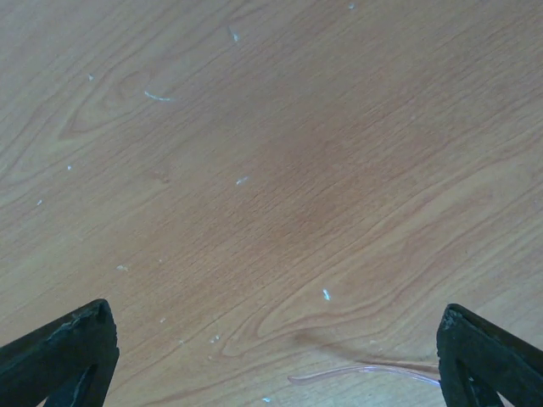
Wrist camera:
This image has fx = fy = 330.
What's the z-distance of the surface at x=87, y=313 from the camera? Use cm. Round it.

8 centimeters.

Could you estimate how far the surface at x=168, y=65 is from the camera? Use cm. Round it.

23 centimeters.

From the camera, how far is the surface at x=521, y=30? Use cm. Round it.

19 centimeters.

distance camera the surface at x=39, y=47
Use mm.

256 millimeters.

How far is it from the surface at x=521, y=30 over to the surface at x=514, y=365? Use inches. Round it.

8 inches.

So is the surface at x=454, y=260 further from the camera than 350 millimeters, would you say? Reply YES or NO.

NO.

